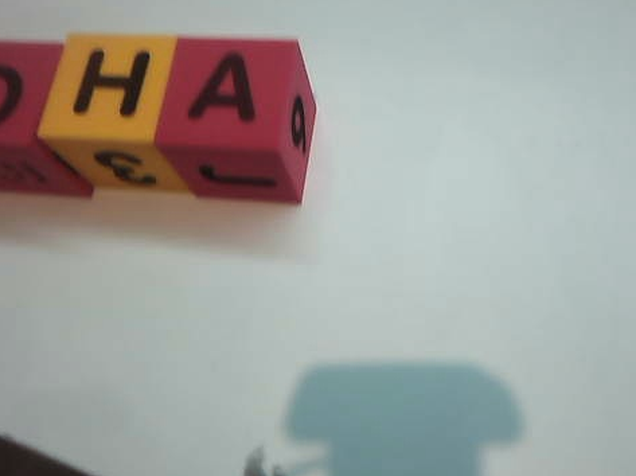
The distance between the camera and the point at (187, 127) comes out to 10 in.
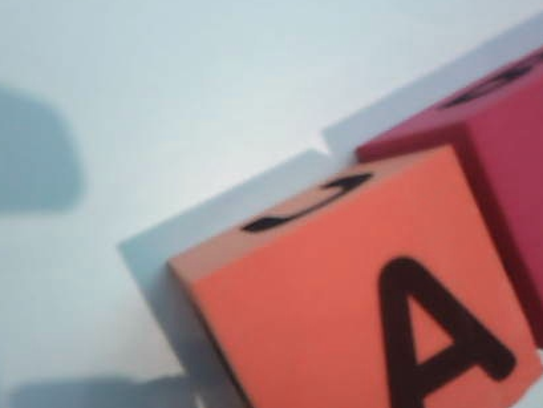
The distance between the camera and the point at (424, 366) comes out to 4 in.
